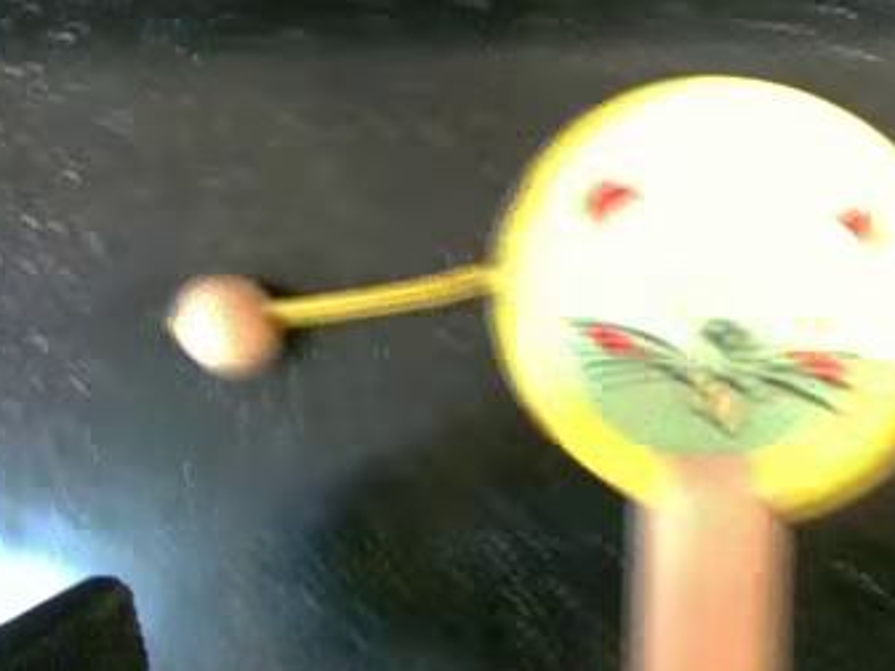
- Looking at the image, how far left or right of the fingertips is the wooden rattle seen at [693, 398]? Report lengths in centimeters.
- 1.6 cm to the right
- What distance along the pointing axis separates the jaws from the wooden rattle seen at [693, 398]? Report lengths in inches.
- 0.6 in
